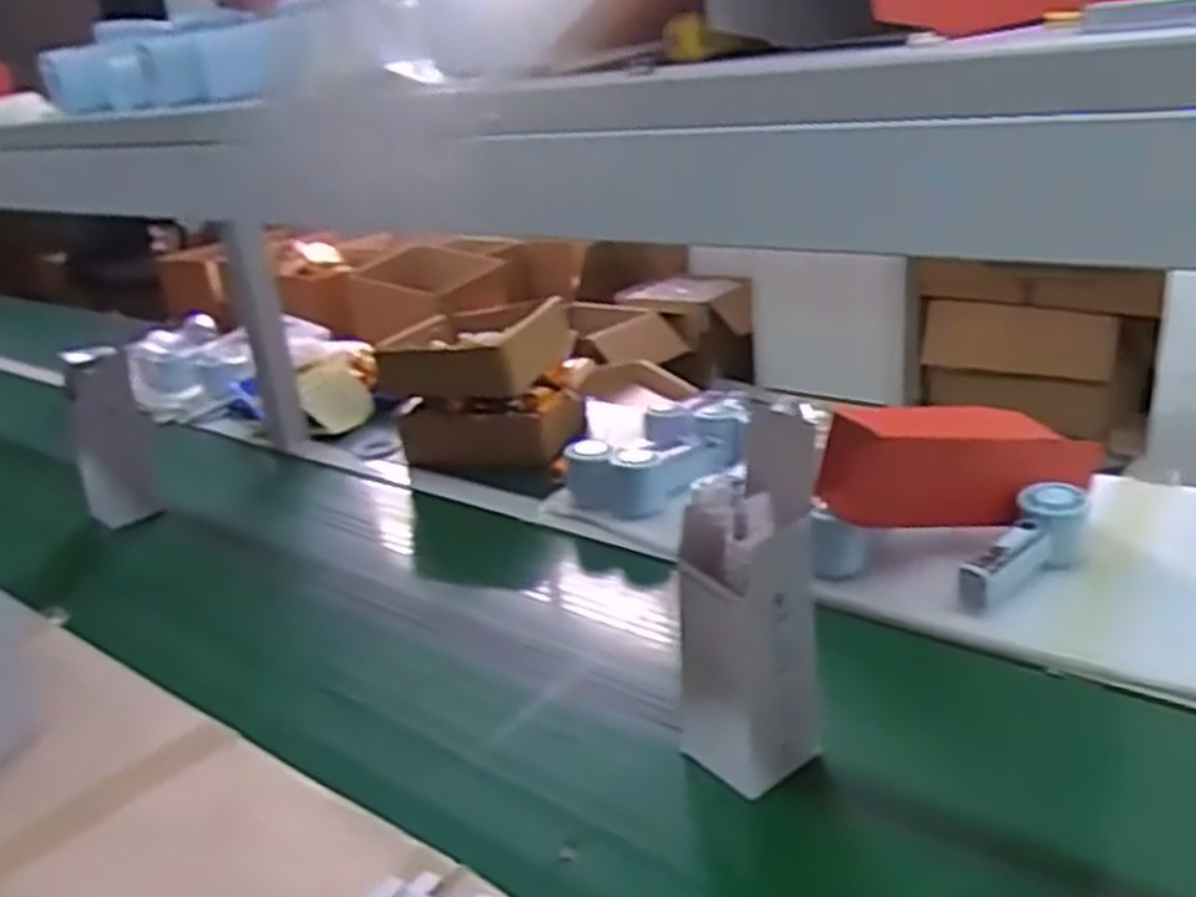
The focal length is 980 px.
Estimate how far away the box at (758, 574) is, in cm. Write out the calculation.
Opposite edges: (753, 402), (758, 798)
Actual size ≈ 26.7 cm
Size in the image = sqrt((758 - 753)^2 + (798 - 402)^2) = 396 px
Distance from the camera = focal length * actual size / size in the image = 980 * 26.7 / 396 = 66.1 cm
